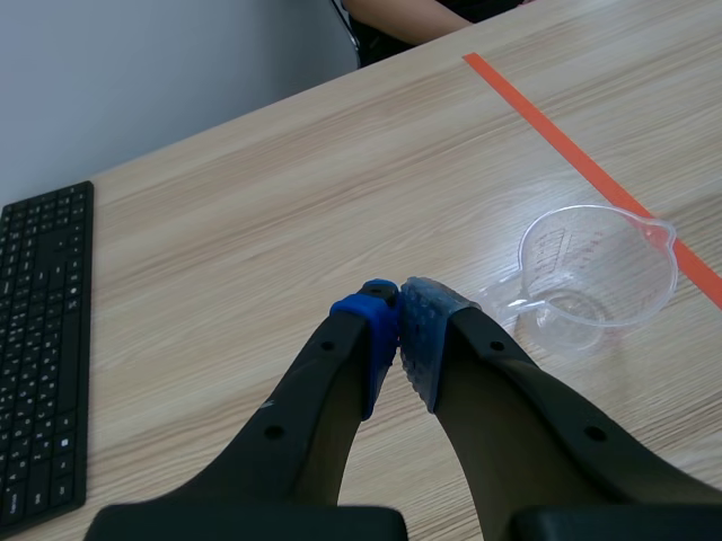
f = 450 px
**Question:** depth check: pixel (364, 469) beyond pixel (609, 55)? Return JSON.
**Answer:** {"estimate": false}

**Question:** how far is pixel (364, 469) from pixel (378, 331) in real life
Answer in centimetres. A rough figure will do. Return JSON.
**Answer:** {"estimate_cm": 27}

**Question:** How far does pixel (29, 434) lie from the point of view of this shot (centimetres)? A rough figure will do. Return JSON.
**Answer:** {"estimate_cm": 38}

